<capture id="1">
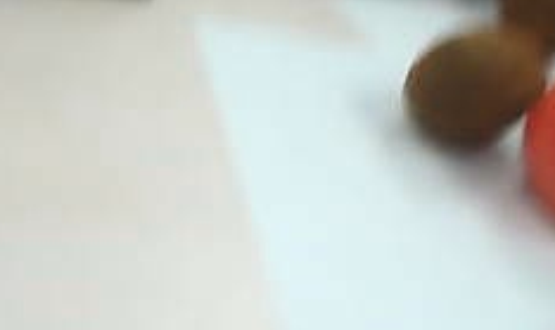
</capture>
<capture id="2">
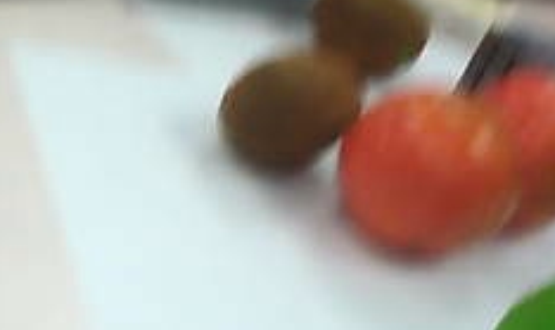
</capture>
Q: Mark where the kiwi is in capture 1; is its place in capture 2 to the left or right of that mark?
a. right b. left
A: b.
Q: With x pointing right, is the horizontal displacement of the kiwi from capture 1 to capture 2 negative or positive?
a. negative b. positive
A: a.
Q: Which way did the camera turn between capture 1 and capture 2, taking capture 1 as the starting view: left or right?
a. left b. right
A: b.
